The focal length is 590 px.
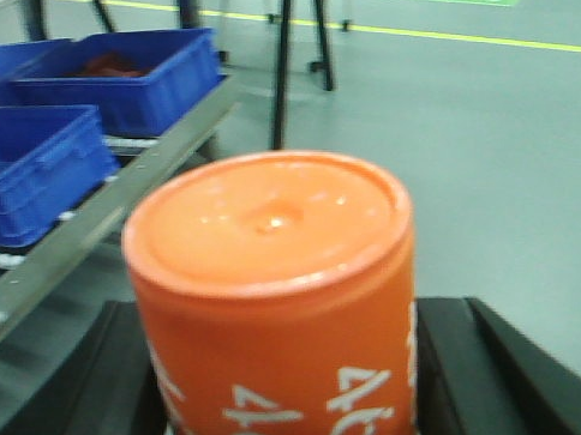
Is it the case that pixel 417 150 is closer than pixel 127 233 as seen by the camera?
No

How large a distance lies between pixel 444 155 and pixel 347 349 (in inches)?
81.87

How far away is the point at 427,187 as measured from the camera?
194.2 cm

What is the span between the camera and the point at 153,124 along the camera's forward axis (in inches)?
60.54

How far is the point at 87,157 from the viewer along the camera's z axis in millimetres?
1268

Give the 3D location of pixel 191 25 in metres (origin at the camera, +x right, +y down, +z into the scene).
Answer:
(-0.294, -0.573, 1.735)

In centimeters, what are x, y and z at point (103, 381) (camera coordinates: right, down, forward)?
(-2.9, 2.6, 9.6)

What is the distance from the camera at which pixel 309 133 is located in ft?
7.45

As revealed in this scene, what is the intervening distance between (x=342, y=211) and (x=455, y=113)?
2.33 m

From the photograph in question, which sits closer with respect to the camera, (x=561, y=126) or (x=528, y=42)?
(x=561, y=126)

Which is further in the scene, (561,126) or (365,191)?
(561,126)

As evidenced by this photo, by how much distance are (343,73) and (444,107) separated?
1.736 feet

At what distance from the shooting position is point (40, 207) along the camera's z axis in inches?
45.94

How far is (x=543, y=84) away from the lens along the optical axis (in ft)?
7.93

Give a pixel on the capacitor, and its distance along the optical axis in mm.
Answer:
(270, 257), 84 mm

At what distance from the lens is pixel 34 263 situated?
1153 mm

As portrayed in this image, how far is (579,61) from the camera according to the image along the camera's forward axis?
8.328ft

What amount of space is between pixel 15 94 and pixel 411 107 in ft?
4.86
